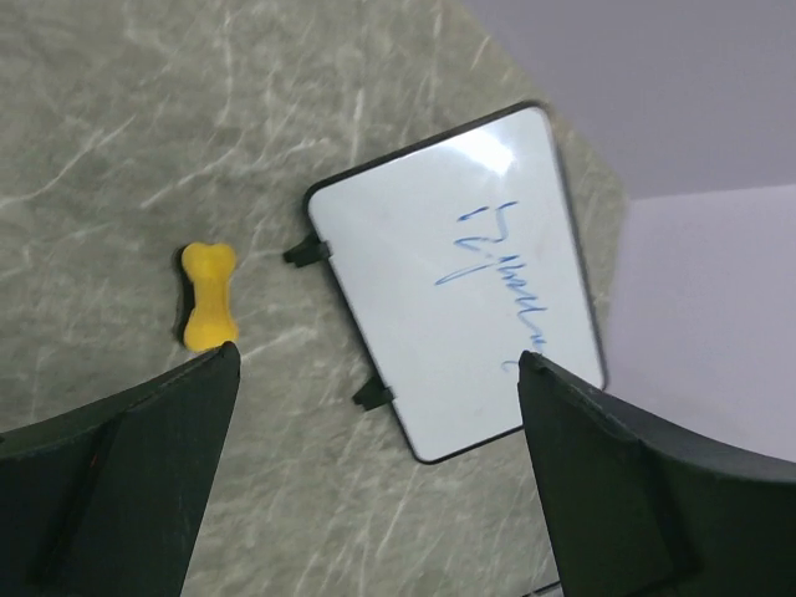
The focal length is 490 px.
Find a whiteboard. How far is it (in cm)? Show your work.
Pixel: (454, 260)
Endpoints: (360, 329), (576, 244)
Size in pixels = √((576 - 360)² + (329 - 244)²) = 232 px
Real size ≈ 20.3 cm
Depth = focal length · real size / size in pixels = 490 · 20.3 / 232 = 42.9 cm
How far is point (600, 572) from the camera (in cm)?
9.2
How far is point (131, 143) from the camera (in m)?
0.308
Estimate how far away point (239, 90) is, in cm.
35.8
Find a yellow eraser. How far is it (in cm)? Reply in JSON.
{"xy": [208, 264], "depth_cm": 32.9}
